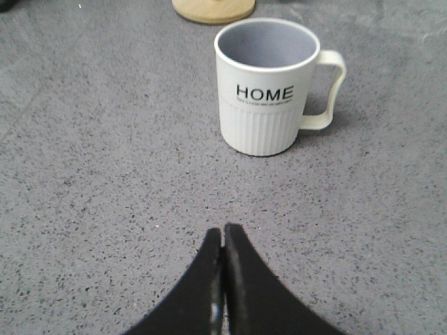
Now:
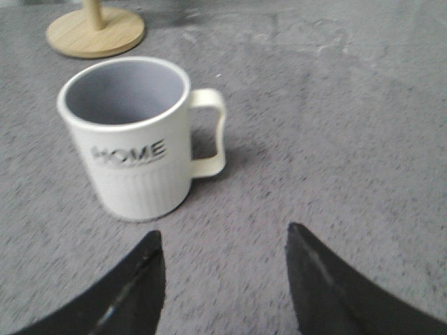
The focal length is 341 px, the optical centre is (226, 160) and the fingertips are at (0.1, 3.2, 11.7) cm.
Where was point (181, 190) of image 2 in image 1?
[291, 136]
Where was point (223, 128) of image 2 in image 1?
[338, 87]
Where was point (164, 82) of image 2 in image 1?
[294, 42]
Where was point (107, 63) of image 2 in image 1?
[249, 21]
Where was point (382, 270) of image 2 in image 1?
out of view
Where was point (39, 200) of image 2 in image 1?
[172, 129]
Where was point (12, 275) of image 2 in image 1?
[157, 176]
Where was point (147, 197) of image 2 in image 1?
[266, 135]
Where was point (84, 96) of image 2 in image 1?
[229, 44]
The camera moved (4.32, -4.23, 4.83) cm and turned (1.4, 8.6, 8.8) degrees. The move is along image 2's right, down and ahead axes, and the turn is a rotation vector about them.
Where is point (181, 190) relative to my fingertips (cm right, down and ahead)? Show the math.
Match in image 1: (291, 136)
Lens distortion: small
Without the rotation = (291, 136) rotated by (-1.4, -8.6, -8.8) degrees = (235, 139)
Parallax in x = 235 - 181 = 54 px
Pixels from centre = 235 - 226 = 9 px
Depth = (focal length * move right - pixels from centre * move ahead) / parallax = (341 * 4.32 - 9 * 4.83) / 54 = (1473.12 - 43.47) / 54 = 1429.65 / 54 = 26.5 cm
Right of the camera = (x - centre x) * depth / focal length = (181 - 226) * 26.5 / 341 = -3.5 cm
Down from the camera = (y - centre y) * depth / focal length = (190 - 160) * 26.5 / 341 = 2.3 cm
Offset = (right, down, depth) - fingertips = (-3.5, 2.3, 26.5) - (0.1, 3.2, 11.7) = (-3.6, -0.9, 14.8) cm
Would closing now pinch that exact spot? no
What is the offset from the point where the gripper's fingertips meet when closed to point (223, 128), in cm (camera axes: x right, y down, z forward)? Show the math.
Match in image 1: (338, 87)
Lens distortion: small
Without the rotation = (338, 87) rotated by (-1.4, -8.6, -8.8) degrees = (272, 86)
Parallax in x = 272 - 223 = 49 px
Pixels from centre = 272 - 226 = 46 px
Depth = (focal length * move right - pixels from centre * move ahead) / parallax = (341 * 4.32 - 46 * 4.83) / 49 = (1473.12 - 222.18) / 49 = 1250.94 / 49 = 25.5 cm
Right of the camera = (x - centre x) * depth / focal length = (223 - 226) * 25.5 / 341 = -0.2 cm
Down from the camera = (y - centre y) * depth / focal length = (128 - 160) * 25.5 / 341 = -2.4 cm
Offset = (right, down, depth) - fingertips = (-0.2, -2.4, 25.5) - (0.1, 3.2, 11.7) = (-0.3, -5.6, 13.8) cm
Would closing now pinch that exact spot? no
